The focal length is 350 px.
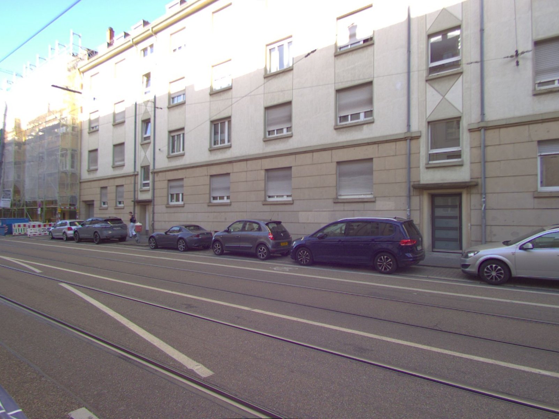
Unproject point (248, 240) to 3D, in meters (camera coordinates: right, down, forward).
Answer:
(-1.22, 1.18, 13.77)

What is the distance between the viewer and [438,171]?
44.0 feet

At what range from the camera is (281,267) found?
1143 cm

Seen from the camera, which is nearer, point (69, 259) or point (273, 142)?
point (69, 259)

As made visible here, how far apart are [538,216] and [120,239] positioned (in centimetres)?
2103

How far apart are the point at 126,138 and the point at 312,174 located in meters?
16.9

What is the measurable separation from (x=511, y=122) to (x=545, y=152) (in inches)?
54.7

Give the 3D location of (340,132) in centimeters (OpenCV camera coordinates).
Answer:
(269, -334, 1575)

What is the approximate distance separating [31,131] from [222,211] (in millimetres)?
25630

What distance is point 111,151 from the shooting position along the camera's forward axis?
27.3m

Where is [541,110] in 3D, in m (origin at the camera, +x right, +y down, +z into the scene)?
(8.44, -3.11, 11.67)

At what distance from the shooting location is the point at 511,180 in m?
12.1

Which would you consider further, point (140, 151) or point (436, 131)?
point (140, 151)

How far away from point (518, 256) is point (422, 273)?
259cm

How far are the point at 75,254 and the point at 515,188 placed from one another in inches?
662

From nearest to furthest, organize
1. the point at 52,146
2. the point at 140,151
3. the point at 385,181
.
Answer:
the point at 385,181 → the point at 140,151 → the point at 52,146

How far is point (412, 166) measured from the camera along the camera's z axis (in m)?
13.9

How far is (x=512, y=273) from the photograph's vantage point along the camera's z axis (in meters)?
8.85

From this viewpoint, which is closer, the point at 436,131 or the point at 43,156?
the point at 436,131

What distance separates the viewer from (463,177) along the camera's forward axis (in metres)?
12.9

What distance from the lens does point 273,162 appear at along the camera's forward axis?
17850 mm

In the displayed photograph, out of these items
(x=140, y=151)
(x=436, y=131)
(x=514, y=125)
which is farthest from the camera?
(x=140, y=151)

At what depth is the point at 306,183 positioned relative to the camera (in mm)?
16680
